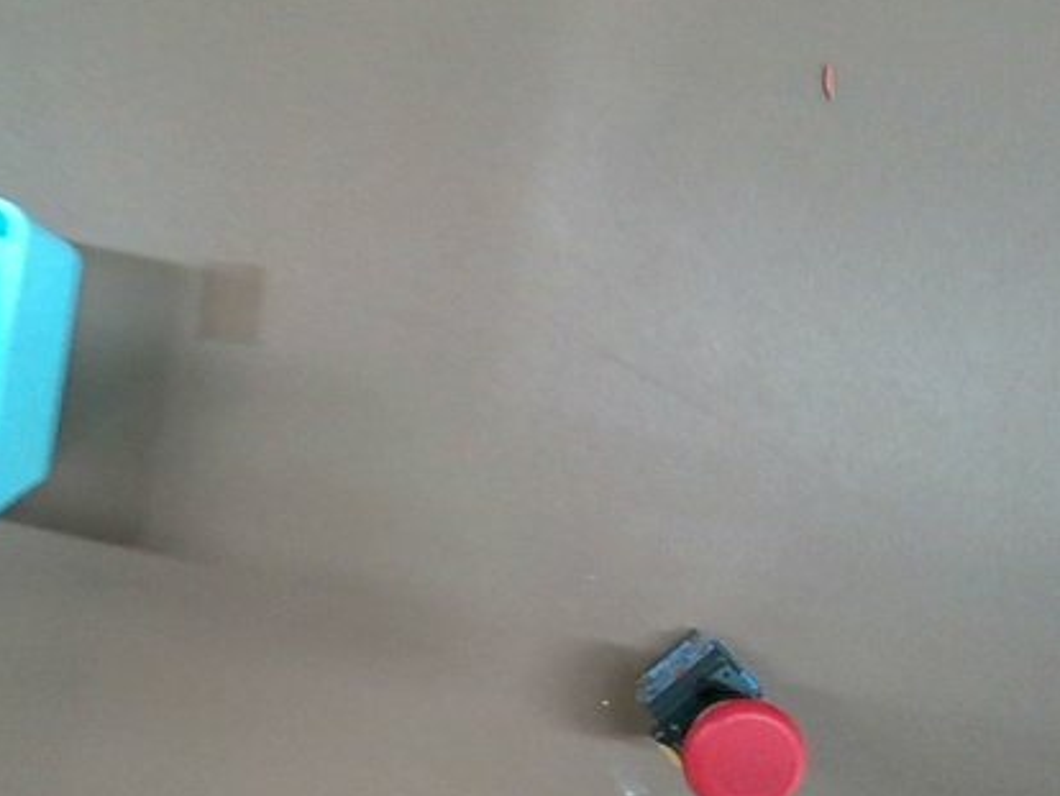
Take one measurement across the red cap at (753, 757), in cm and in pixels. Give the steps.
Physical span ≈ 3.8 cm
Opposite edges: (682, 757), (805, 757)
Apparent span = 805 - 682 = 123 px
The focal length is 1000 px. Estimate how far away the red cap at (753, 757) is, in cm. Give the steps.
Distance = focal length · physical span / apparent span = 1000 · 3.8 / 123 = 30.9 cm
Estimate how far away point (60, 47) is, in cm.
36.0
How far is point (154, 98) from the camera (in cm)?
36.2
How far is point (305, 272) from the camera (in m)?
0.37
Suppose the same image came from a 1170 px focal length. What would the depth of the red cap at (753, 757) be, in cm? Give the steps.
Distance = focal length · physical span / apparent span = 1170 · 3.8 / 123 = 36.1 cm
